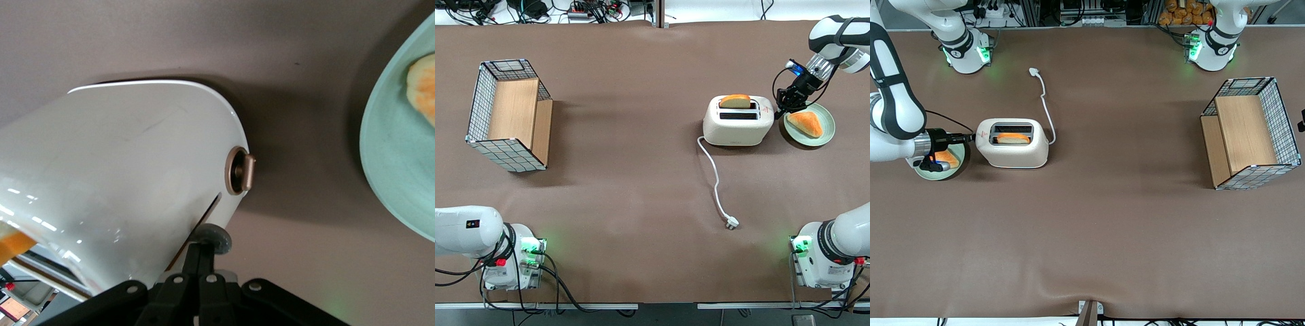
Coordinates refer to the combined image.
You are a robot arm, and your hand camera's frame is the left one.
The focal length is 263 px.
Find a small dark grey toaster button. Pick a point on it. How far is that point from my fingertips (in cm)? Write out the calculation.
Where the fingertips would meet: pixel (203, 253), depth ≈ 15.5 cm
Small dark grey toaster button: pixel (215, 240), depth ≈ 15.3 cm
Forward = object depth - fingertip depth = 15.3 - 15.5 = -0.2 cm
Right of the fingertips ≈ 0.7 cm
Down from the fingertips ≈ -0.9 cm
Total distance = √(forward² + right² + down²) = √((-0.2)² + 0.7² + (-0.9)²) = 1.2 cm
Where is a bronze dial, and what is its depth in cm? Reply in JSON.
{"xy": [241, 171], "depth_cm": 20.8}
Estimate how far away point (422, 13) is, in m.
0.141
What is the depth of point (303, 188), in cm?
24.9
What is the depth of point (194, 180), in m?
0.167
